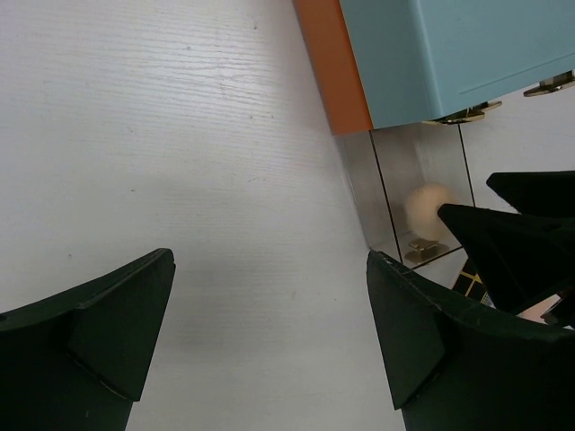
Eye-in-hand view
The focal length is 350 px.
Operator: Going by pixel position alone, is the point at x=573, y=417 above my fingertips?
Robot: No.
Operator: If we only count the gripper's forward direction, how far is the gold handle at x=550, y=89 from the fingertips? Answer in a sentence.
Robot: Along the tool axis, the gold handle at x=550, y=89 sits beyond the tool tip by 12.9 cm.
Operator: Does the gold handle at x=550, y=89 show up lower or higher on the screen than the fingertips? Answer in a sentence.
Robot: In the camera image, the gold handle at x=550, y=89 appears higher than the fingertips.
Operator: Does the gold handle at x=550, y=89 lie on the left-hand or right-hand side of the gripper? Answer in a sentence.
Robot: Measured against the claw, the gold handle at x=550, y=89 lies right.
